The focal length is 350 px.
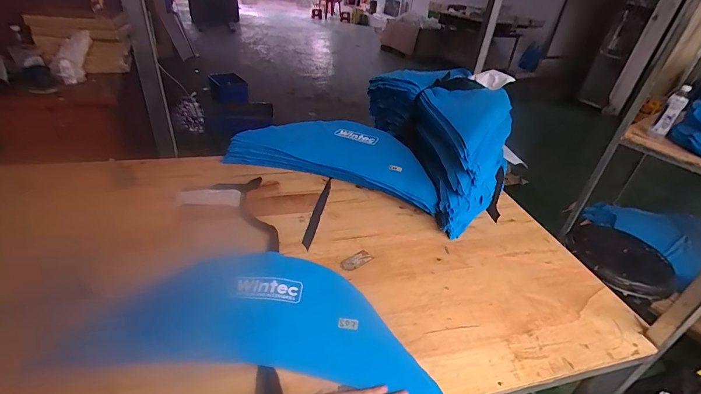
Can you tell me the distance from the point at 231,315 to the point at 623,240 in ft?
3.82

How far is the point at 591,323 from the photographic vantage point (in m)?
0.65

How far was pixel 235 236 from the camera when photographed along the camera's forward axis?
76.0cm

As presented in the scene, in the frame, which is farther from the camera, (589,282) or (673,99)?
(673,99)

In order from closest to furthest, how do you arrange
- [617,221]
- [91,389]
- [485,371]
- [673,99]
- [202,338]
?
[91,389] < [485,371] < [202,338] < [673,99] < [617,221]

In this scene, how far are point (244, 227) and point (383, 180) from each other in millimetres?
400

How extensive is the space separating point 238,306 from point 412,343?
1.018ft

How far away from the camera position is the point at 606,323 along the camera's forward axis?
25.64 inches

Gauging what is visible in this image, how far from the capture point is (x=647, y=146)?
4.721ft

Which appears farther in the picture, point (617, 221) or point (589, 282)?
point (617, 221)

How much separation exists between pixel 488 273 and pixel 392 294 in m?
0.23

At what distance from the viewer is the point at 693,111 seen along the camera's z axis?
136.7cm

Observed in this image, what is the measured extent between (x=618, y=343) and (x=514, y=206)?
41.5cm

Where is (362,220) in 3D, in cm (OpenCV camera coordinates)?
(2.9, 5.7, 84.8)

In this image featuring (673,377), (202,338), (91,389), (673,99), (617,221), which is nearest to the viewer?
(91,389)

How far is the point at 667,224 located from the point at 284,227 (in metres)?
2.14

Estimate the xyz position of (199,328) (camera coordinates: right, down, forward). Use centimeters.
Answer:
(-26.9, 23.4, 61.6)

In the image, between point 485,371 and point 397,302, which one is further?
point 397,302

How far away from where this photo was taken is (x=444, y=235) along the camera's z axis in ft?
2.71

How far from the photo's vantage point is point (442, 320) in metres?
0.63

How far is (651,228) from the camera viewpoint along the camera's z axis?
184.0 cm

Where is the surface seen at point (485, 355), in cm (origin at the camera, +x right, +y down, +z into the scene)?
(22.5, 26.5, 57.6)

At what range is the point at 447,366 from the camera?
1.823 ft
